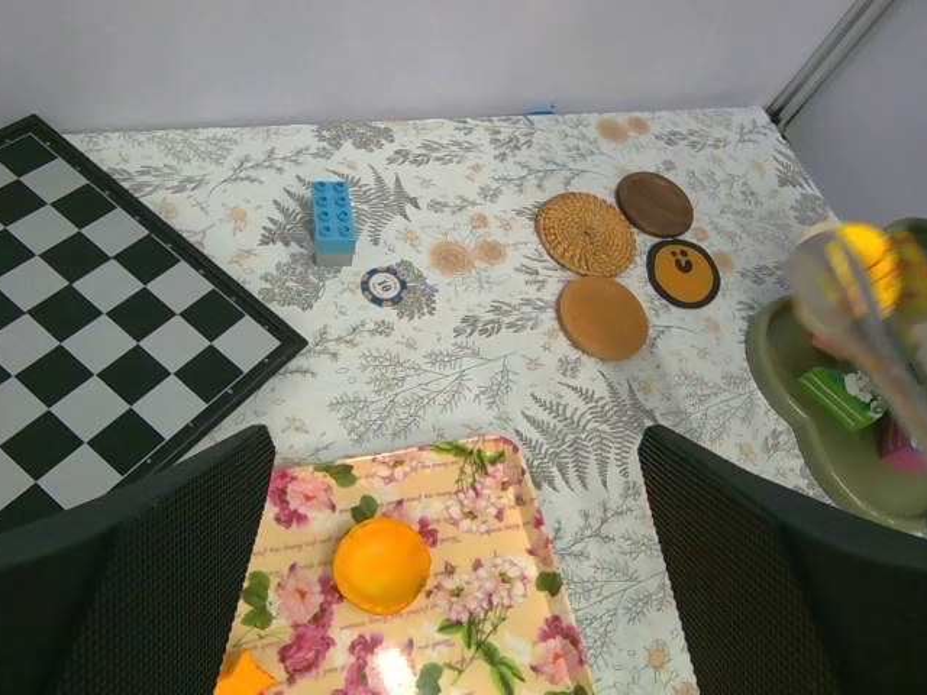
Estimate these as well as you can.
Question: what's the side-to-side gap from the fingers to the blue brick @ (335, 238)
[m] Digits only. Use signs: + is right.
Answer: -0.108

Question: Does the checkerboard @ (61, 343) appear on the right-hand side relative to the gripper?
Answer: Nope.

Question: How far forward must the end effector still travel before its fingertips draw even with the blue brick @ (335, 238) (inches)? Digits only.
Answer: 12.8

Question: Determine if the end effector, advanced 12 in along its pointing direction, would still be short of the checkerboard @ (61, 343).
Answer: Nope.

